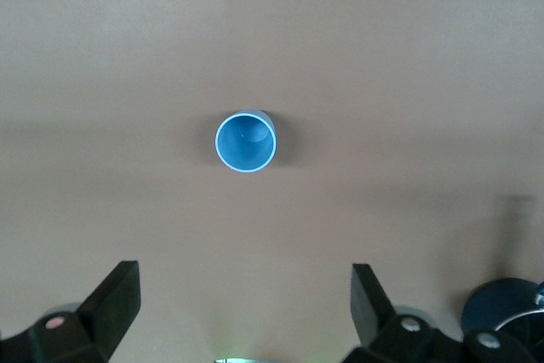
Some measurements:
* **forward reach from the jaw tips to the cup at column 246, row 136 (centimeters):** 41.3
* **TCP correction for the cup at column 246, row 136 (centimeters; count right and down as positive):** -2.7, -1.8
